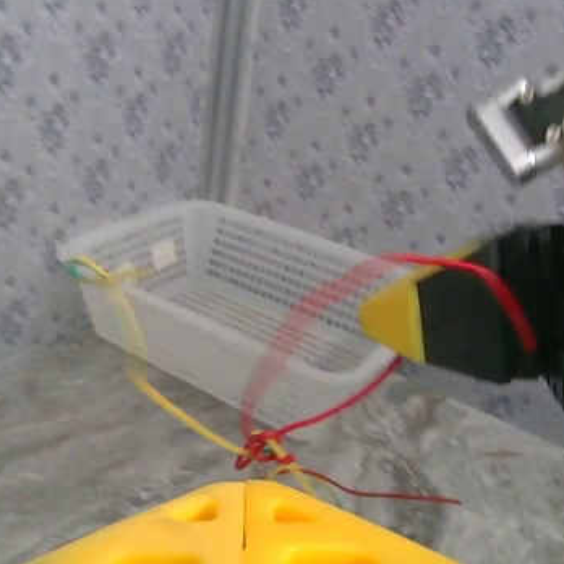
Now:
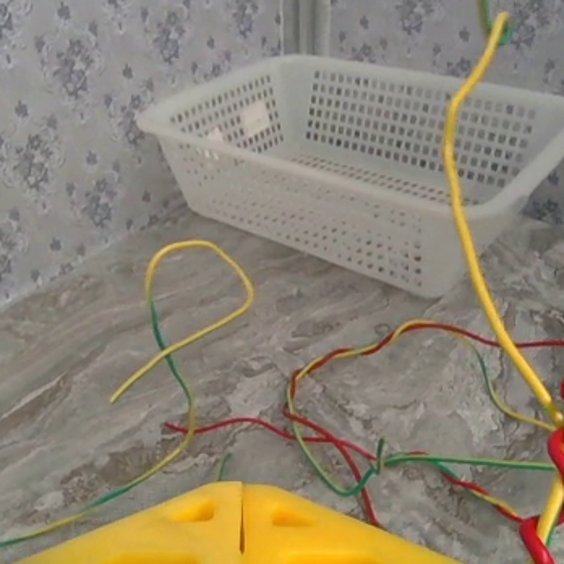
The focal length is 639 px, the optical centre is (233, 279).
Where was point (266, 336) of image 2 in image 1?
[156, 467]
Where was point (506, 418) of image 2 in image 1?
hidden
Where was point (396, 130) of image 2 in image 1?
[286, 280]
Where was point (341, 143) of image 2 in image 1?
[238, 284]
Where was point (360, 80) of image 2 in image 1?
[259, 232]
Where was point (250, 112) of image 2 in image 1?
[160, 248]
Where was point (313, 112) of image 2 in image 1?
[216, 253]
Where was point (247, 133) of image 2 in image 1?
[155, 266]
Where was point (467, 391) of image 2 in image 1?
hidden
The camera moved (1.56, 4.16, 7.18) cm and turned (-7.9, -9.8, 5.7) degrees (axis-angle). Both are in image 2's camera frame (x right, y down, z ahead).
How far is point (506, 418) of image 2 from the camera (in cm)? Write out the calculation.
In image 1: hidden, so can't triangulate
Depth by eye ≈ 40.7 cm
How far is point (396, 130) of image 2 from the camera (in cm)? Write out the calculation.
In image 1: (286, 280)
Lens distortion: small
Without the rotation = (286, 280) rotated by (7.9, 9.8, -5.7) degrees = (395, 179)
Disparity in y = 179 - 130 = 49 px
Pixels from centre = 179 - 279 = -100 px
Depth = (focal length * move down - pixels from centre * move ahead) / disparity = (639 * 4.16 - (-100) * 7.18) / 49 = (2658.24 - (-718)) / 49 = 3376.24 / 49 = 68.9 cm
